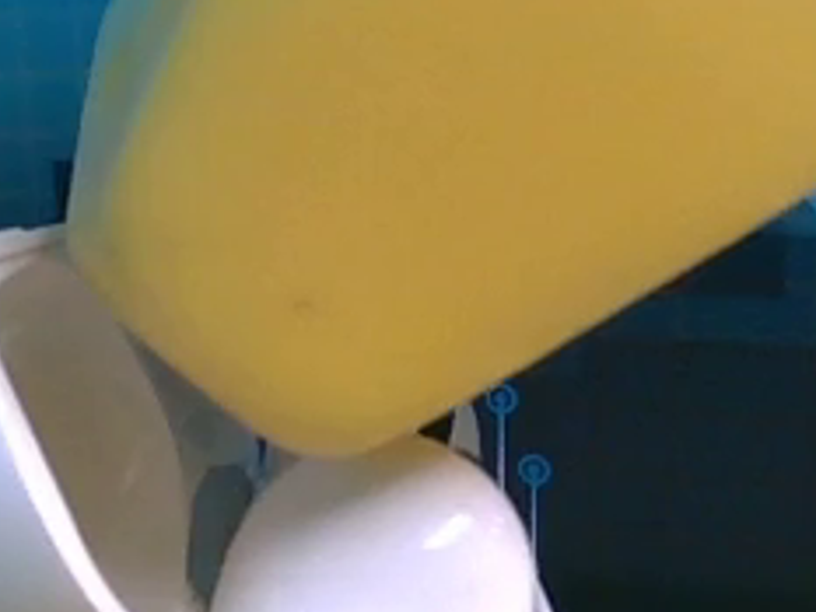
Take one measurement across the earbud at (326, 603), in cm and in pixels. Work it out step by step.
Actual size ≈ 1.5 cm
Endpoints: (211, 603), (534, 603)
Size in pixels = 534 - 211 = 323 px
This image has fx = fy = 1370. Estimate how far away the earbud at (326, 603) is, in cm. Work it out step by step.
Distance from the camera = focal length * actual size / size in pixels = 1370 * 1.5 / 323 = 6.4 cm
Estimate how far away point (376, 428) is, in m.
0.058
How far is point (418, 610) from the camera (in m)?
0.059
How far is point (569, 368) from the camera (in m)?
0.720
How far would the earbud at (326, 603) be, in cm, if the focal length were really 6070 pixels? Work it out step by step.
Distance from the camera = focal length * actual size / size in pixels = 6070 * 1.5 / 323 = 28.2 cm
